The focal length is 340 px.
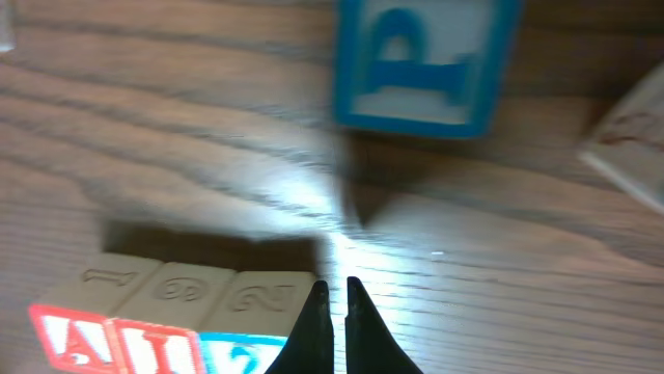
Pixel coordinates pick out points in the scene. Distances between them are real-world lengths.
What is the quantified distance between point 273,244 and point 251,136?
38 mm

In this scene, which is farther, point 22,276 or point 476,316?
point 22,276

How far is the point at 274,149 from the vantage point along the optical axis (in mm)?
103

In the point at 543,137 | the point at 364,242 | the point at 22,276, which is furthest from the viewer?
the point at 22,276

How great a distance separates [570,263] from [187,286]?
0.399 ft

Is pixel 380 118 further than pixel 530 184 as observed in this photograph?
No

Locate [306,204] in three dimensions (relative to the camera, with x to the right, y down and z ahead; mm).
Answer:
(-7, 6, 108)

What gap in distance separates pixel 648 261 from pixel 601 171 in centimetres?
3.2

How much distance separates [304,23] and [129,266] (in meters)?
0.105

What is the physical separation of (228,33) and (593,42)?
0.092m

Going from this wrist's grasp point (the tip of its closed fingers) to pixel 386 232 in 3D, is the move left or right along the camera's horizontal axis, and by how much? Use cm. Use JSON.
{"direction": "right", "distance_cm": 1.8}

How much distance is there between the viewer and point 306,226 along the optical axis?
111 millimetres

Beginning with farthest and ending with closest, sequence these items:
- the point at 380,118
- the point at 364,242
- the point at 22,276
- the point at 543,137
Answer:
the point at 22,276 > the point at 364,242 > the point at 543,137 > the point at 380,118

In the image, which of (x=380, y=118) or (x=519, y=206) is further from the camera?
(x=519, y=206)

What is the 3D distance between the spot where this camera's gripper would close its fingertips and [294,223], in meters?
0.030

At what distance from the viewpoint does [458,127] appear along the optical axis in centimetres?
6.3

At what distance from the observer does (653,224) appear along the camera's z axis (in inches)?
3.62

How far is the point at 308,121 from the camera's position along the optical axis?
0.320 ft

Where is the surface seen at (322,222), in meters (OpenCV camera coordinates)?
(-0.002, 0.012, 0.109)

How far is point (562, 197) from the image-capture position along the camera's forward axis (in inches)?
3.68

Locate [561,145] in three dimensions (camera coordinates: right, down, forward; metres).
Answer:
(0.062, -0.010, 0.088)

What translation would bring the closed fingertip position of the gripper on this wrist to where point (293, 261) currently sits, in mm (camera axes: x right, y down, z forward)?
(-12, -9, 22)

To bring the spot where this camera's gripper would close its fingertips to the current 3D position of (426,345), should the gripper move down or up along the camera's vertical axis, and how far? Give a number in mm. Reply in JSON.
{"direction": "down", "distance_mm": 23}

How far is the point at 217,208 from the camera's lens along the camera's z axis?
0.375 ft

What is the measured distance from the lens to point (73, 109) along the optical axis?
11.0 cm

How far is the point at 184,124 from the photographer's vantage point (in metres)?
0.105

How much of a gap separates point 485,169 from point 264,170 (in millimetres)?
65
